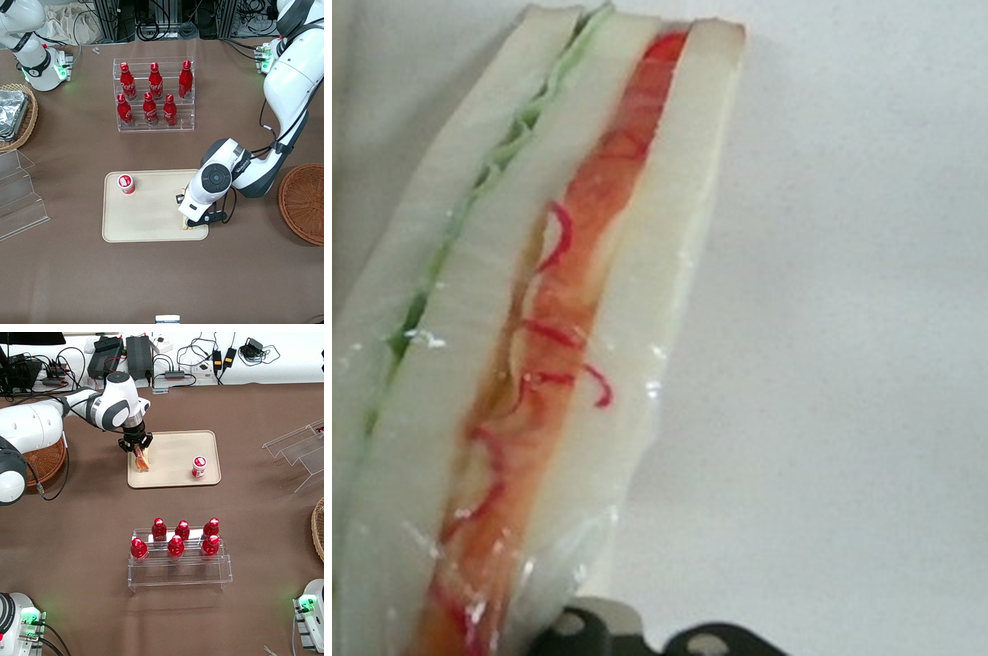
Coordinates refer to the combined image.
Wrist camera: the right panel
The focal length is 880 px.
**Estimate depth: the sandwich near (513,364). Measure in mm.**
Somewhere near 120 mm.

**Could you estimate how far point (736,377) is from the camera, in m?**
The camera is 0.22 m from point (736,377).

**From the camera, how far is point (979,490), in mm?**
The camera is 240 mm from point (979,490).

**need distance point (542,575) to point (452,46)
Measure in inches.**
I get 5 in.

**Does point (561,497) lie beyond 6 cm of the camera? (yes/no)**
Yes.

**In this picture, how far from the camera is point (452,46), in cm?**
It's roughly 18 cm from the lens.

